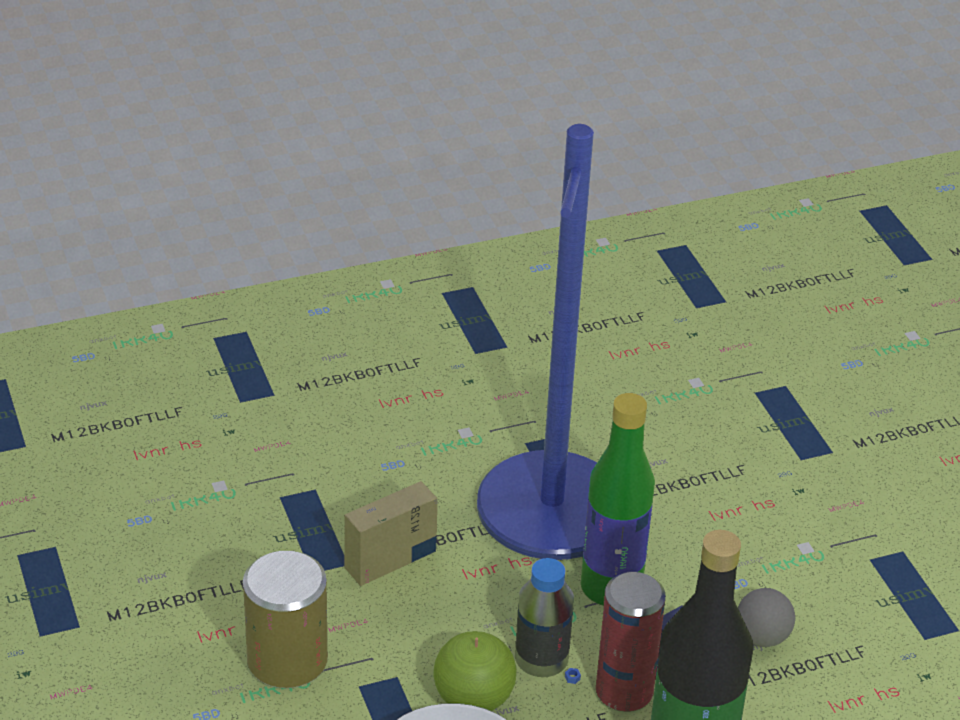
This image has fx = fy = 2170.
> What's the straight distance from the bottle located at x=618, y=502 over to the box located at x=390, y=533?
Around 0.7 ft.
> Which one is more distant from the lens: the surface at x=925, y=140 or the surface at x=614, y=611?
That's the surface at x=925, y=140.
> Depth estimate for the box located at x=390, y=533, please.
6.7 ft or so.
